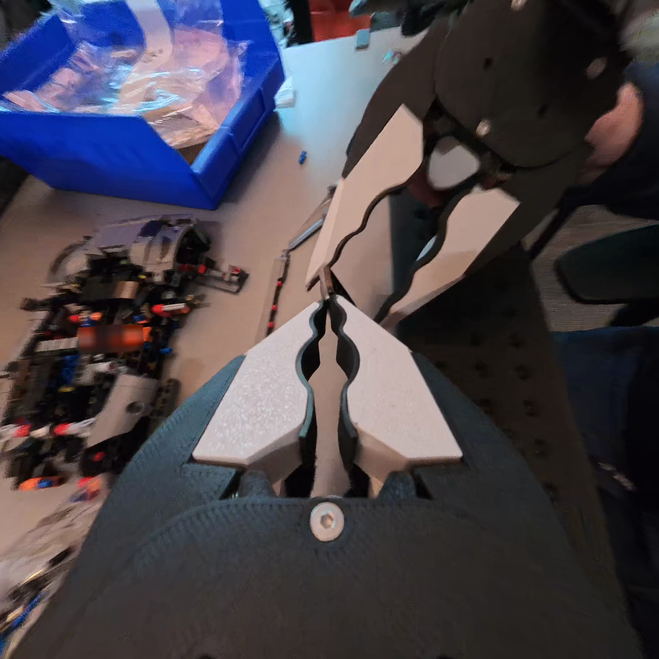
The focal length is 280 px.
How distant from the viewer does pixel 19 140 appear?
0.283m

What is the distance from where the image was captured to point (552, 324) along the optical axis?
35.42 inches

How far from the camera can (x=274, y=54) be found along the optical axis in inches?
12.48

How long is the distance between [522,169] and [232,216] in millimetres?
261

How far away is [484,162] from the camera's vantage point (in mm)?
132

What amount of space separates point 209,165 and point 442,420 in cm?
29.5

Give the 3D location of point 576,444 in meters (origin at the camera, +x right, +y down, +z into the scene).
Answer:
(0.135, 0.063, 0.152)

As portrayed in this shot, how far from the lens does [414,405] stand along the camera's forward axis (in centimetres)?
7.6

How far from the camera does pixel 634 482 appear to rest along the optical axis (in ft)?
0.724

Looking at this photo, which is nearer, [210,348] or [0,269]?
[210,348]

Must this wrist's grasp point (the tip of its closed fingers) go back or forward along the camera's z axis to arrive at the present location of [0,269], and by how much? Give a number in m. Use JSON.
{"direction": "forward", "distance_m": 0.169}

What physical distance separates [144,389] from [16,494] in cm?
14.8

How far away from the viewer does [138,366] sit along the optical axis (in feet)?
0.691

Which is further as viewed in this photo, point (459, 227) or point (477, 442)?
point (459, 227)

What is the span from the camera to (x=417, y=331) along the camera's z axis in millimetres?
191

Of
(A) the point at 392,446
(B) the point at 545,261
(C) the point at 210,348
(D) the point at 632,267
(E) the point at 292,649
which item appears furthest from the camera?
(B) the point at 545,261

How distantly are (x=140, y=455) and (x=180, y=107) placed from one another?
0.359 m

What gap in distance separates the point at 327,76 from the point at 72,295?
409 mm

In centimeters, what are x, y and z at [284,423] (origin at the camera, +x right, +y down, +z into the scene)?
(-1.2, 2.4, 7.1)

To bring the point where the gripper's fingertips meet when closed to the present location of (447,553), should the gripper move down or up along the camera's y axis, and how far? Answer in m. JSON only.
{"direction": "down", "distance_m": 0.052}

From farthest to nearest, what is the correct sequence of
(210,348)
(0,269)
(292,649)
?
(0,269) > (210,348) > (292,649)

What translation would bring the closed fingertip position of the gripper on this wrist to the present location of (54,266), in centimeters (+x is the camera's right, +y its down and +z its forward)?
(-23.9, -3.9, 8.9)

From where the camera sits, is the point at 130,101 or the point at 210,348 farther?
the point at 130,101

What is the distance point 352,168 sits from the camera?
14.0 cm

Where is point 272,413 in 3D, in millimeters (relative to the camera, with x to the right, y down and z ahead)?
(-15, 22, 74)

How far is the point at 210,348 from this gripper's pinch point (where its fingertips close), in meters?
0.136

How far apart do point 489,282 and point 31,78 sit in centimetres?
55.9
